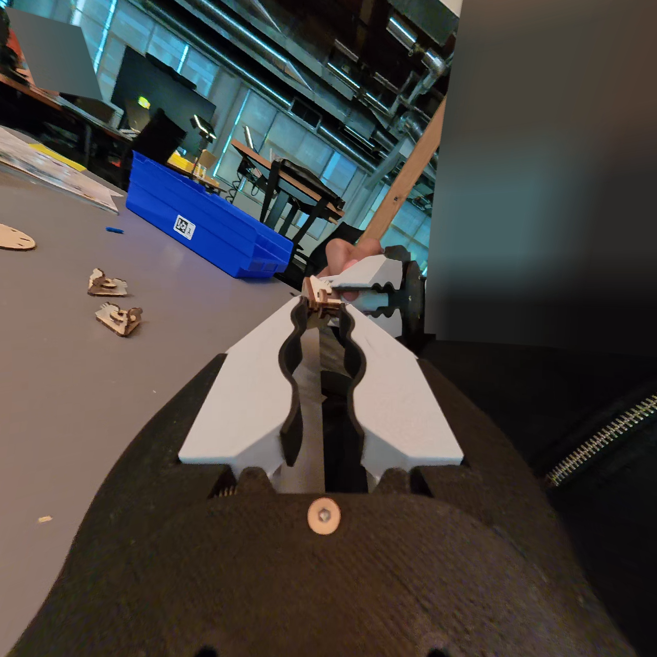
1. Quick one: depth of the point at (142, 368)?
about 20.4cm
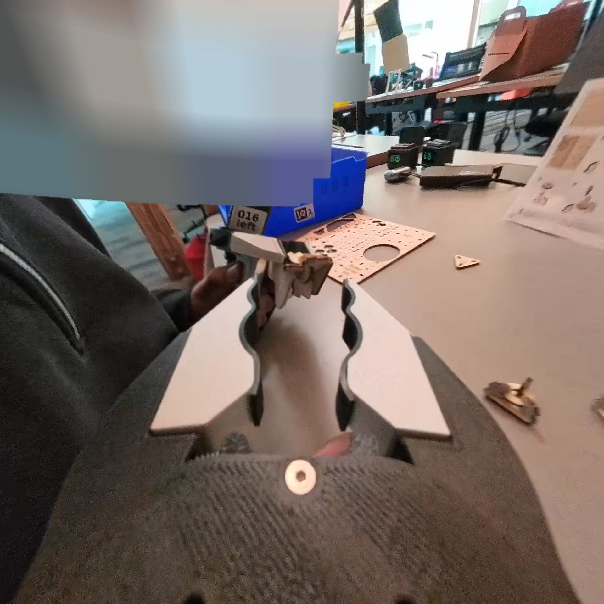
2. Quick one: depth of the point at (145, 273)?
about 218.0cm
